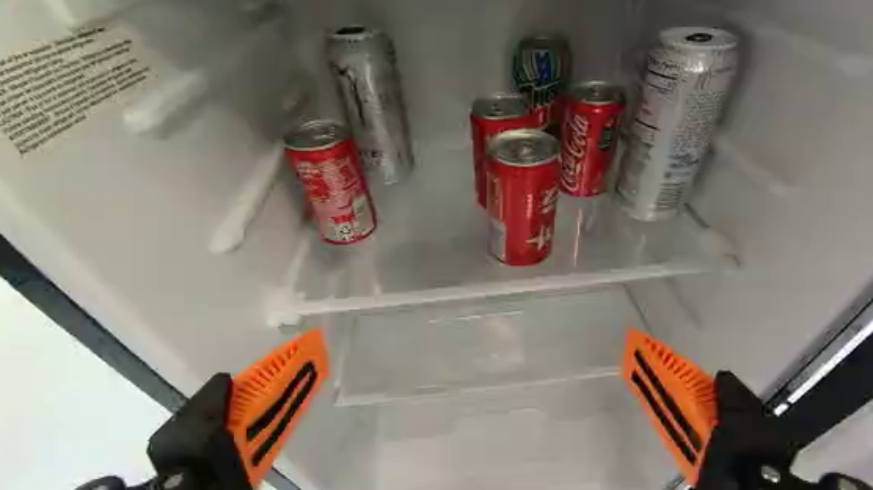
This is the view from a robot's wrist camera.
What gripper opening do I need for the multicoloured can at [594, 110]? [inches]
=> 1.9
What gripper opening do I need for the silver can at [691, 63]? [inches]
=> 2.4
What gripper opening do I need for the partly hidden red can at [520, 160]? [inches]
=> 2.1
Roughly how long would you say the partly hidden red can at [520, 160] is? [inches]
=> 4.3
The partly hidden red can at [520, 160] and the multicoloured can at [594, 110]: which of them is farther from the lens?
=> multicoloured can
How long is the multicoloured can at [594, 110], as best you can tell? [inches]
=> 4.4
